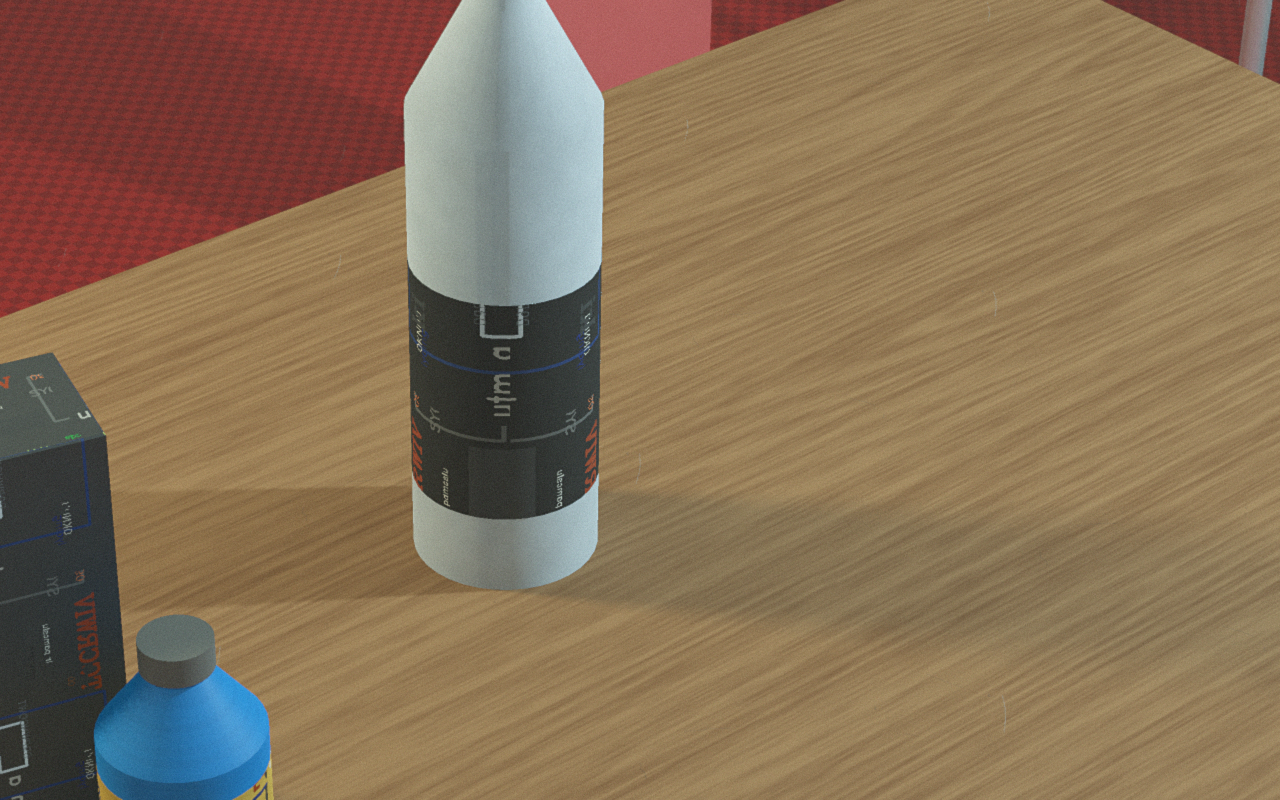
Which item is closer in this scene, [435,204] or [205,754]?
[205,754]

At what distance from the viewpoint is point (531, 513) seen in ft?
5.00

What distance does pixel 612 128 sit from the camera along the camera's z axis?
6.327ft

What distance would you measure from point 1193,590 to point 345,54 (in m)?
2.00

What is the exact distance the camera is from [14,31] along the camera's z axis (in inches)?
135.70

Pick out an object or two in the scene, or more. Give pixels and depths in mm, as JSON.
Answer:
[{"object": "bottle", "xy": [182, 724], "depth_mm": 1267}]

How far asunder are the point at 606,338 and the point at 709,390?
0.237 feet

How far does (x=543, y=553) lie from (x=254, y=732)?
28.0 centimetres

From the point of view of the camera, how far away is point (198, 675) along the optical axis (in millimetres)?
1265

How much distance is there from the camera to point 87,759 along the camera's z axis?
1.35 m

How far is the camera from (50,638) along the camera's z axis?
51.68 inches

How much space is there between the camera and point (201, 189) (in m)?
3.17

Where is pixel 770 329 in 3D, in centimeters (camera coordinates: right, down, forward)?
(6.9, -3.7, 174.3)

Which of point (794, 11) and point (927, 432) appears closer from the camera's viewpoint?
point (927, 432)

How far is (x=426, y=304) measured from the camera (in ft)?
4.85

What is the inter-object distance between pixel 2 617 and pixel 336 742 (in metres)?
0.20

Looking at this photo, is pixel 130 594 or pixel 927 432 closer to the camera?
pixel 130 594

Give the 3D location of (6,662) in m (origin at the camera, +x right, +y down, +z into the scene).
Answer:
(-0.251, 0.104, 1.309)
